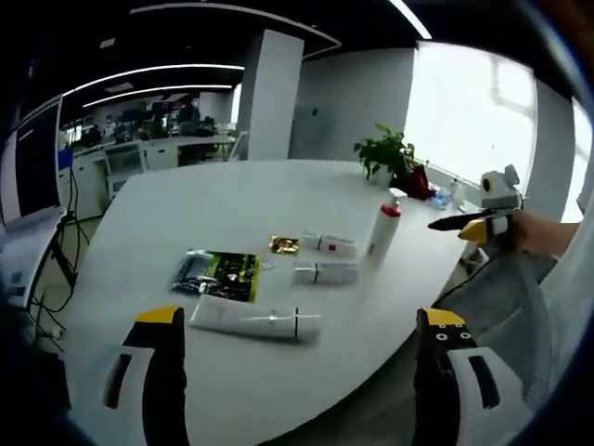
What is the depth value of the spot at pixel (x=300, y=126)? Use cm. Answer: 366
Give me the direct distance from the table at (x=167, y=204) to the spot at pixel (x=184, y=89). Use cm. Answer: 606
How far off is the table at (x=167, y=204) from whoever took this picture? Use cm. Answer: 53
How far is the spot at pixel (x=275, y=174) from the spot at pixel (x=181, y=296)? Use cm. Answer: 78
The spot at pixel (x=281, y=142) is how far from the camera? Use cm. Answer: 298
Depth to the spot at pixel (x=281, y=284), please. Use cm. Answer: 33
